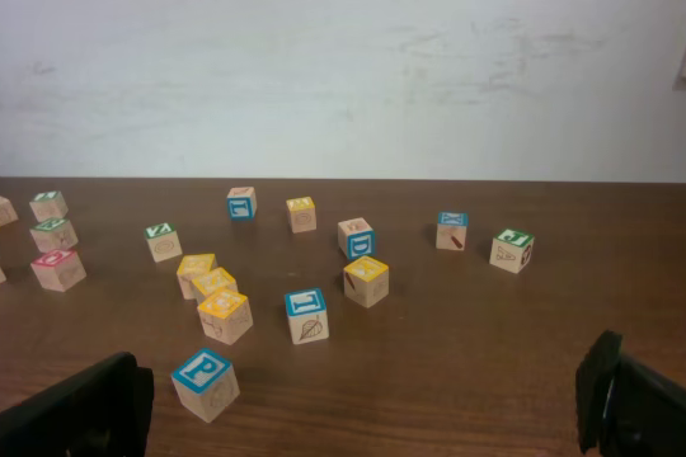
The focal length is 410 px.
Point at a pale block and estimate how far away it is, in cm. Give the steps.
Location: (203, 380)
Endpoints: (182, 404), (230, 364)
Size in the image = sqrt((230 - 182)^2 + (404 - 364)^2) = 62 px
Actual size: about 4.3 cm
Depth = focal length * actual size / size in the image = 410 * 4.3 / 62 = 28.4 cm
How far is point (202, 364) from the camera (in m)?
0.283
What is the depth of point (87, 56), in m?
0.592
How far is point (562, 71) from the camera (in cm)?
51.8
